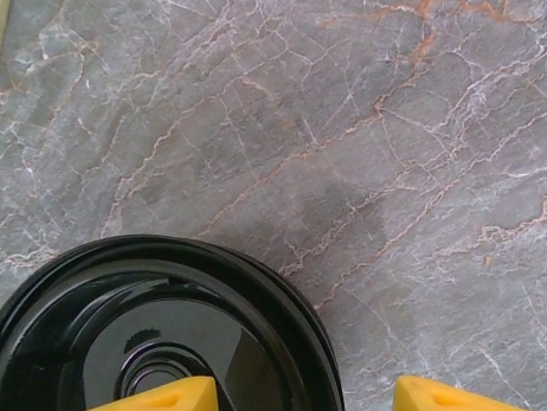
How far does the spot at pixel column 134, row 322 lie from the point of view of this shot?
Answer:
4.9 in
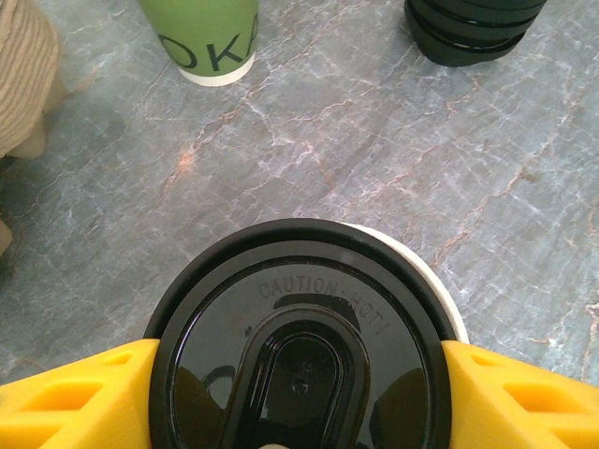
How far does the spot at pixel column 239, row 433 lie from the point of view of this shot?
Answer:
3.1 in
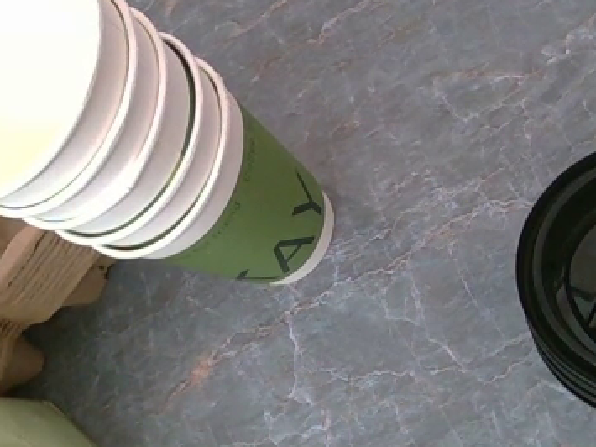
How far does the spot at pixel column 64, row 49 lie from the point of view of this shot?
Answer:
8.2 in
